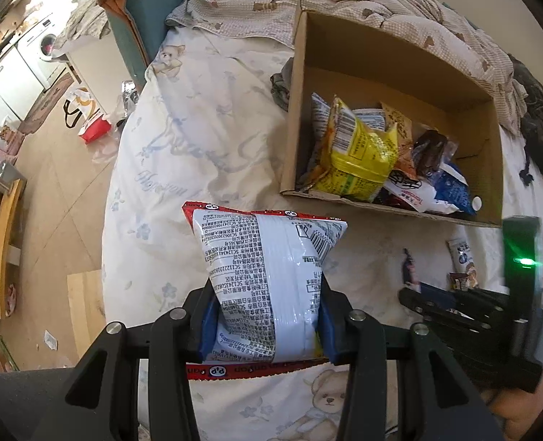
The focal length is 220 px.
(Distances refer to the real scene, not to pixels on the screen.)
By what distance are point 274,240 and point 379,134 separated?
153 millimetres

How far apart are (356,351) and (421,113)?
0.336 meters

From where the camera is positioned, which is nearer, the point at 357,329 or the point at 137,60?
the point at 357,329

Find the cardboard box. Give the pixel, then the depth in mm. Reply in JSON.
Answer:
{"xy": [337, 199], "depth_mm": 162}

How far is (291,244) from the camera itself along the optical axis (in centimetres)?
9.5

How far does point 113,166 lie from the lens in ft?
2.505

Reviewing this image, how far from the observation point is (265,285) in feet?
0.278

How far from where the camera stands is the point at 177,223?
22.3cm

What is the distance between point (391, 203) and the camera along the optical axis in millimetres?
222

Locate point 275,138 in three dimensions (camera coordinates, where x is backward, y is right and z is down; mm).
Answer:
(-268, 6, -104)

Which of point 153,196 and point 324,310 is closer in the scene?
point 324,310

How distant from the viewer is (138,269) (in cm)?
20.6

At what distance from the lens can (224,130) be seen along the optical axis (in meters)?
0.272

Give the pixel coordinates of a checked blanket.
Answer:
(337, 6)

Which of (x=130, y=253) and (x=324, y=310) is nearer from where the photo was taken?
(x=324, y=310)

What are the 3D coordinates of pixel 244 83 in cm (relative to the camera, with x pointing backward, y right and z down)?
(-30.9, -4.3, -22.1)

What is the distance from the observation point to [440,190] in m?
0.221

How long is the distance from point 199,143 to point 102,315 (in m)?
0.585

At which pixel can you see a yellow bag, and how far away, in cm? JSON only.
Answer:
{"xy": [359, 154], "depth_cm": 15.7}

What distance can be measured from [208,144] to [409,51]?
27.1cm
